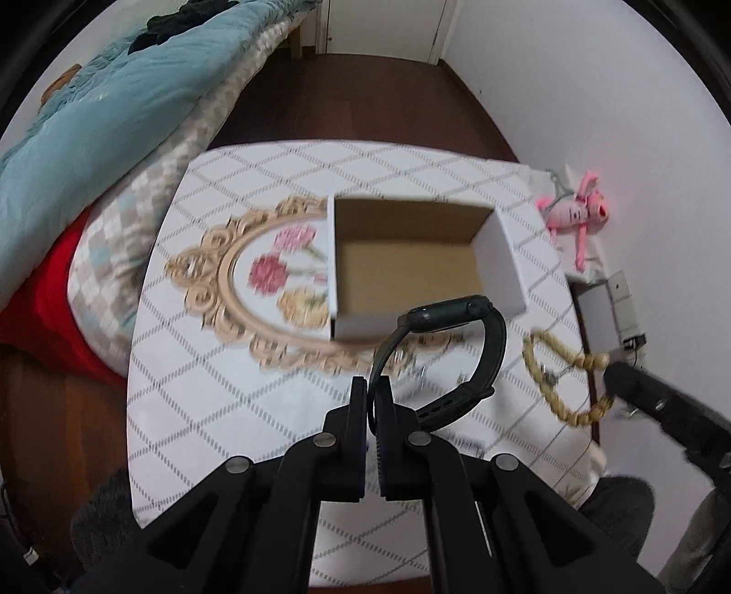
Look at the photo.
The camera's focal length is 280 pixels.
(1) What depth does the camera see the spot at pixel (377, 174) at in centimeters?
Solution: ~35 cm
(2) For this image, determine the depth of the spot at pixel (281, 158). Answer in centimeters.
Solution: ~34 cm
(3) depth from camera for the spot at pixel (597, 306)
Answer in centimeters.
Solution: ~67 cm
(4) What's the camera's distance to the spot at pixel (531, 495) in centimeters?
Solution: ~5 cm
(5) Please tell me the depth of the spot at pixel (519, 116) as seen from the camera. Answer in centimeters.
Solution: ~90 cm
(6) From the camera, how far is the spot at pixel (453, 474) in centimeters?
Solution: ~6 cm
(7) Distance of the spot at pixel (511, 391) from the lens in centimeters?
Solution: ~27 cm
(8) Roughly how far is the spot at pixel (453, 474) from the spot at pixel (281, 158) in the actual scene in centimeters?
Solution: ~41 cm
